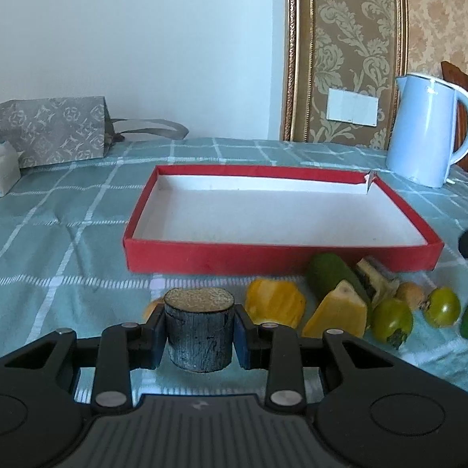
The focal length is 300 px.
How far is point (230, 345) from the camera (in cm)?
13.2
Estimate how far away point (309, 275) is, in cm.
22.8
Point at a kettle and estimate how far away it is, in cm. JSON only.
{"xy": [426, 130], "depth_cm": 44.7}
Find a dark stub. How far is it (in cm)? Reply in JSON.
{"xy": [199, 329], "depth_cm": 12.6}
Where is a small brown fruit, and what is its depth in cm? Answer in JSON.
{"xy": [410, 292], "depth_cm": 19.8}
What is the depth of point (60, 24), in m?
0.592
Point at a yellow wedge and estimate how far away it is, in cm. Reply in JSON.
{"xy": [338, 317], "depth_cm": 16.0}
